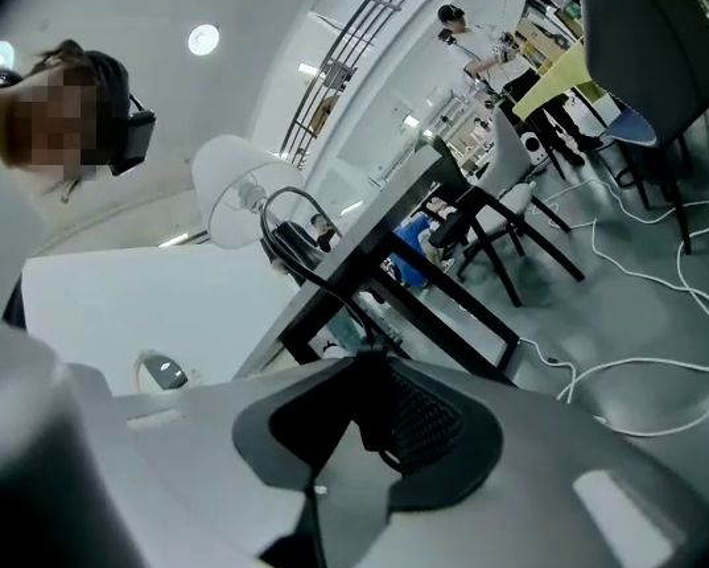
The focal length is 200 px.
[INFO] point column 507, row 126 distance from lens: 0.50 metres
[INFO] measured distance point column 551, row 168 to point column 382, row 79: 2.45 metres
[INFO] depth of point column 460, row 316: 1.24 metres
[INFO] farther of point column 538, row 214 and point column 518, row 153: point column 538, row 214
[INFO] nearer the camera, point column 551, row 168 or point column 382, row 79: point column 551, row 168
